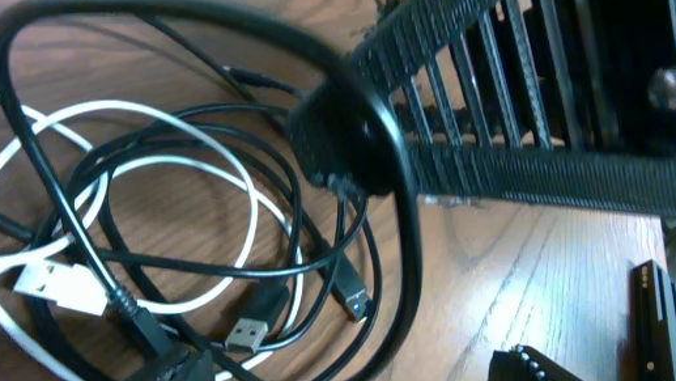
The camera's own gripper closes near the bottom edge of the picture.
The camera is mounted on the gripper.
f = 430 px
> Estimate the left/right move needed to align the gripper with the white plug at (59, 283). Answer in centimeters.
9.3 centimeters to the left
> how far is the white plug at (59, 283) in front of gripper along the direction its pointing
Answer in centimeters.
4.1 centimeters
